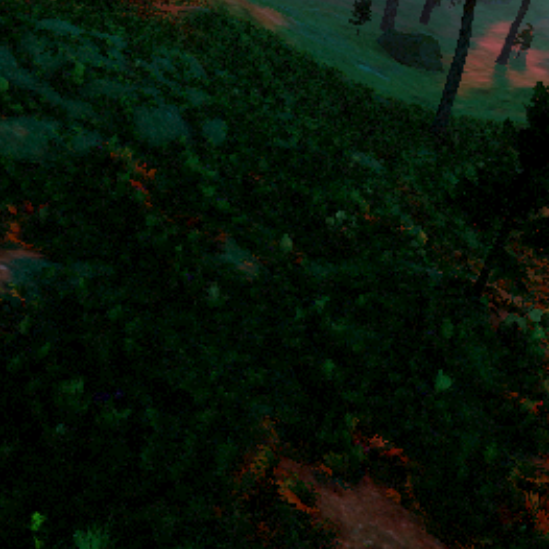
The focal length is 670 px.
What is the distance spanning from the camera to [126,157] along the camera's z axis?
11.1 meters

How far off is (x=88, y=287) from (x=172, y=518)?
330cm

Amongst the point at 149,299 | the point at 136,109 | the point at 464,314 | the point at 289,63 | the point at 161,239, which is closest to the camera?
the point at 149,299

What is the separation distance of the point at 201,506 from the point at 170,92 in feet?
48.6

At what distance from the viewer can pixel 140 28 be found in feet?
82.8

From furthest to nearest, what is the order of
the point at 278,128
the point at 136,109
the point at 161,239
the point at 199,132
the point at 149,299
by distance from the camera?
the point at 278,128
the point at 199,132
the point at 136,109
the point at 161,239
the point at 149,299

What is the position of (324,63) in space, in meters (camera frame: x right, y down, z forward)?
(2.80, -12.42, 38.52)

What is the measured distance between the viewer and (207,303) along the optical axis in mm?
7318

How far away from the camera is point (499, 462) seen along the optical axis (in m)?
7.23

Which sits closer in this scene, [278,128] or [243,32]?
[278,128]

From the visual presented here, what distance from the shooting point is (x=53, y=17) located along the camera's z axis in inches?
657

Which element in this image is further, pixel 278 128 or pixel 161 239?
pixel 278 128

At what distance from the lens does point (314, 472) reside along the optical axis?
548 centimetres

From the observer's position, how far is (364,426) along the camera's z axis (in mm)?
6715

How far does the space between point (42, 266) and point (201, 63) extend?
1899 cm

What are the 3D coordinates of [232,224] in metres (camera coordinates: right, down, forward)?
(-0.70, -0.82, 10.52)

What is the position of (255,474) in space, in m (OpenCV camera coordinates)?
(-0.16, 1.42, 4.91)

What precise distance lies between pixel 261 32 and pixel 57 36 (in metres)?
20.5

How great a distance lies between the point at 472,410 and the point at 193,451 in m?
4.30

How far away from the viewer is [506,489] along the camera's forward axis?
6.70m

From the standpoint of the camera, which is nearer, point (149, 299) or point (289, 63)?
point (149, 299)

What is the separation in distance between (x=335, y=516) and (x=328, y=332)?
3095 millimetres

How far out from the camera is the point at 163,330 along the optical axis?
665 centimetres
